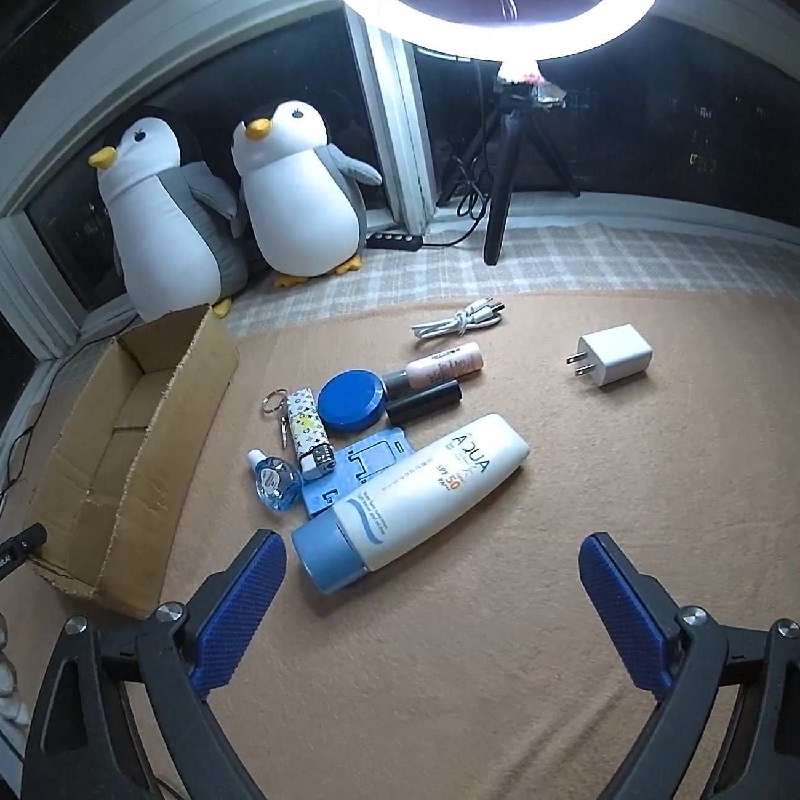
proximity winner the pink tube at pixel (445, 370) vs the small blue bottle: The small blue bottle.
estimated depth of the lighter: 24.2 cm.
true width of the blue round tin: 4.9 cm.
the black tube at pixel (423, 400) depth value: 25.4 cm.
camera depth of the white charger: 23.9 cm.
